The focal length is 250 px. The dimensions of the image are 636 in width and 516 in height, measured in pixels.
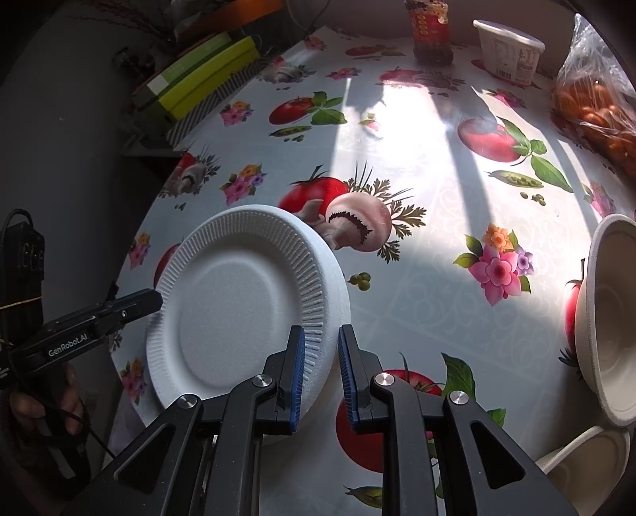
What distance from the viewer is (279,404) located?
0.237 ft

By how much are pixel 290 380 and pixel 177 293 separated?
157 mm

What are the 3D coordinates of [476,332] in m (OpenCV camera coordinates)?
(0.096, 0.038, 0.122)

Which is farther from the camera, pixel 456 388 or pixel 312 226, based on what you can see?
pixel 312 226

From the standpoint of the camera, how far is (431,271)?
145 mm

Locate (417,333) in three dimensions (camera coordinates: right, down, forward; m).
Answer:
(0.060, 0.038, 0.134)

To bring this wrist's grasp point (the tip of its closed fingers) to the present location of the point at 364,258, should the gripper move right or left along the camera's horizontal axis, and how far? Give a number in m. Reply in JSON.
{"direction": "right", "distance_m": 0.031}

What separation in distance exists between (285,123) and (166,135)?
0.281 meters

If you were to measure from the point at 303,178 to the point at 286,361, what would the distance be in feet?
0.562

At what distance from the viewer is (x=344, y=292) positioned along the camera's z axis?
0.459ft

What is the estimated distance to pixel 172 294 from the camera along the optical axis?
0.188 m

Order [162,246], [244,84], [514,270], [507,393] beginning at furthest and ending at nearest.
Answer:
[244,84] → [162,246] → [514,270] → [507,393]

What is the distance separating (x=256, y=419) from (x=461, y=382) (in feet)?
0.380

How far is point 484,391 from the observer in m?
0.106

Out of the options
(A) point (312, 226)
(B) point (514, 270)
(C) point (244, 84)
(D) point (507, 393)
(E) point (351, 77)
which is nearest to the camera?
(D) point (507, 393)

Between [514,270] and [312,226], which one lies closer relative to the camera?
[514,270]

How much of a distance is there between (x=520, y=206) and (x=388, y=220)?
112 mm

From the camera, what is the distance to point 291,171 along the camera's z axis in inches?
8.82

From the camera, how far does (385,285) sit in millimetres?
152

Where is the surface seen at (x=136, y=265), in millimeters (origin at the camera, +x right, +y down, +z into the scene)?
(-247, -6, 268)

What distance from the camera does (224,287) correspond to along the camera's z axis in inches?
6.85

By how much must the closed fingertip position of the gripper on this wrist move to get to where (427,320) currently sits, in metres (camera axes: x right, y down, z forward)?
(0.065, -0.006, 0.006)

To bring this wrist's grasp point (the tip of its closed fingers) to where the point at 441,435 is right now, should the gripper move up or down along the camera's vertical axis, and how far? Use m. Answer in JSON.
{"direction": "down", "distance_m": 0.020}

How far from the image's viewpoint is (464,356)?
4.68 inches

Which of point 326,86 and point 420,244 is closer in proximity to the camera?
point 420,244

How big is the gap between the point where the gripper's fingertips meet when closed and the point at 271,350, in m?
0.034

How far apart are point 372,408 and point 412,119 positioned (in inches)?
10.06
